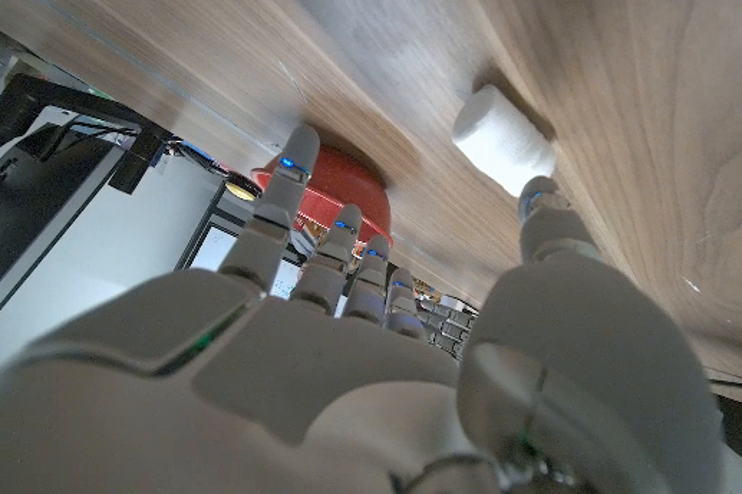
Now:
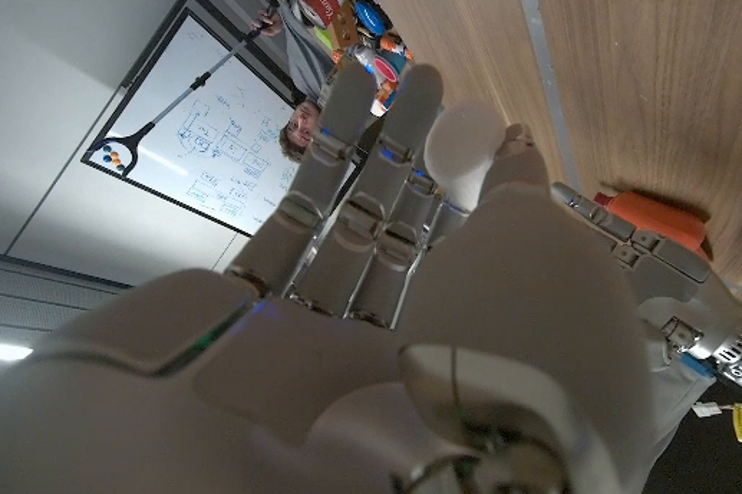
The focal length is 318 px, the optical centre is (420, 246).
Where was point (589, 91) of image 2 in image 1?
[439, 254]
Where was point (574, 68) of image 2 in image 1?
[424, 247]
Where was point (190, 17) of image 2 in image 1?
[214, 228]
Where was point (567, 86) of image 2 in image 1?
[429, 253]
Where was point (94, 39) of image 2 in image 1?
[144, 263]
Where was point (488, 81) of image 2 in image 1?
[396, 250]
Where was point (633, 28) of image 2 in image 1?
[428, 236]
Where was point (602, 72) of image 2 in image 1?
[435, 248]
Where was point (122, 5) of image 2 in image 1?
[164, 232]
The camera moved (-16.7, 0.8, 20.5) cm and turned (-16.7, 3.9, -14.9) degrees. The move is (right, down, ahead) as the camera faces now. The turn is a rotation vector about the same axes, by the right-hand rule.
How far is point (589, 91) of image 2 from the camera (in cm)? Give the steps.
In image 1: (439, 254)
Lens distortion: small, but non-square pixels can throw off triangulation
Estimated depth ≈ 33.7 cm
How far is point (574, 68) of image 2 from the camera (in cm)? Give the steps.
In image 1: (424, 247)
Lens distortion: small, but non-square pixels can throw off triangulation
Estimated depth ≈ 32.3 cm
